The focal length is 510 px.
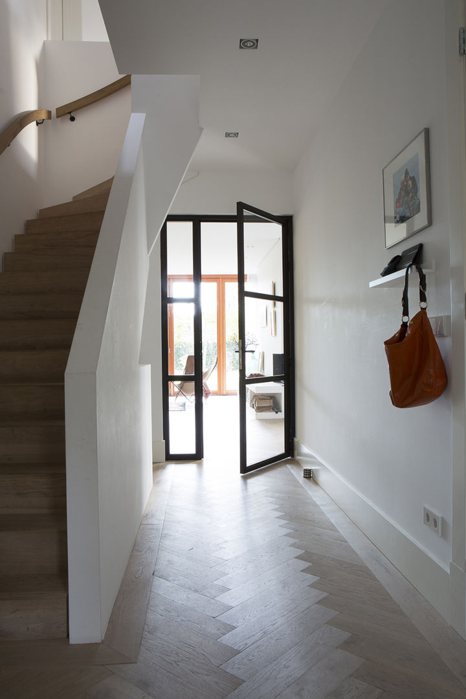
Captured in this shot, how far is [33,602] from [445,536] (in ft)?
5.26

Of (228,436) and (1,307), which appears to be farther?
(228,436)

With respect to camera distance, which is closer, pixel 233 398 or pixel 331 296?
pixel 331 296

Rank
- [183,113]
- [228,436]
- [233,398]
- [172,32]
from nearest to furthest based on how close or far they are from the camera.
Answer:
[172,32], [183,113], [228,436], [233,398]

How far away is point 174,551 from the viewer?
2.73 metres

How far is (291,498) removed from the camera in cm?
369

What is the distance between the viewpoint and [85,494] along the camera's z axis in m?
1.84

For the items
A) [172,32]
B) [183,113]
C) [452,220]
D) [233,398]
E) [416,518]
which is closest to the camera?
[452,220]

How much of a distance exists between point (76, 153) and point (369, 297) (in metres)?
3.25

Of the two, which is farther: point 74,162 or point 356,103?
point 74,162

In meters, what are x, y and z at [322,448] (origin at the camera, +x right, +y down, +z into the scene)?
(0.71, 0.78, 4.01)

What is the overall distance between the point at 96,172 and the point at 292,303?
2.25 m

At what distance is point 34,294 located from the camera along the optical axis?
3096mm

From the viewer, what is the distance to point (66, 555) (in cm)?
206

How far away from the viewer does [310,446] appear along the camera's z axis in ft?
14.6

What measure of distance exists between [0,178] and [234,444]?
11.7 feet

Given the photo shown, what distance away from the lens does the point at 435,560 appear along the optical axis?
2.09 m

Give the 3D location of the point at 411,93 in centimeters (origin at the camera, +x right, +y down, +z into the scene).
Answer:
(80, -115, 228)

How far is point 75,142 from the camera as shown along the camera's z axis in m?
4.70

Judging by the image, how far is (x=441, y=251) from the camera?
2.04 metres

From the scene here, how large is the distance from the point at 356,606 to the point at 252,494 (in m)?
1.71

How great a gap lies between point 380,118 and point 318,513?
239 cm

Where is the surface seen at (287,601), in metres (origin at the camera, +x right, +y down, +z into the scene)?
(0.23, 1.07, 2.17)
